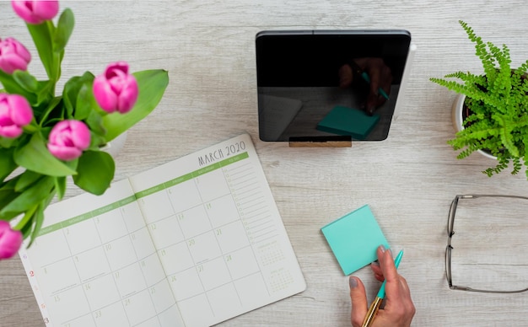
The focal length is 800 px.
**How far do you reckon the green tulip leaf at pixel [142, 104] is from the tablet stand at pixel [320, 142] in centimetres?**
31.5 centimetres

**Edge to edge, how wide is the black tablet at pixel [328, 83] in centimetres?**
20.0 centimetres

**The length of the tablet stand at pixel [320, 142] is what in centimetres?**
9.2 centimetres

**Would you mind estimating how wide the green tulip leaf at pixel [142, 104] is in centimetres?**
5.2 centimetres

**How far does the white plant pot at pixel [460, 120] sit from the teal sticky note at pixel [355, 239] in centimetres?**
23.7 centimetres

